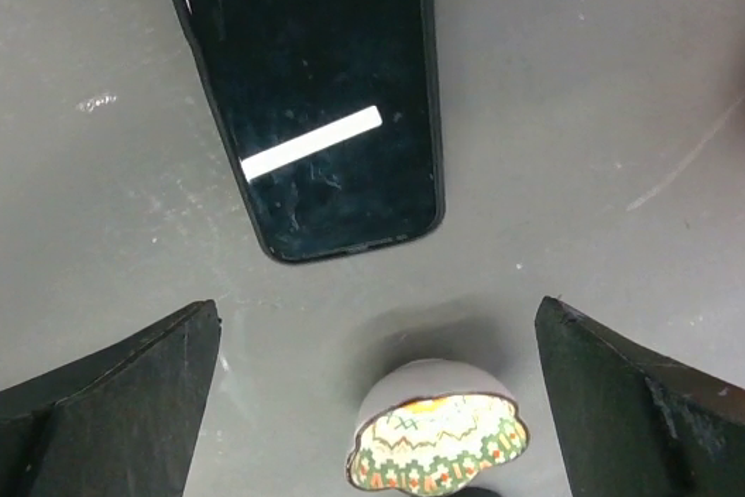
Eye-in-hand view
The phone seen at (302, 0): left or right of the hand?
Answer:
Left
How much further along its pointing direction must the tool tip go to reach the level of the phone?
Answer:
3.1 in
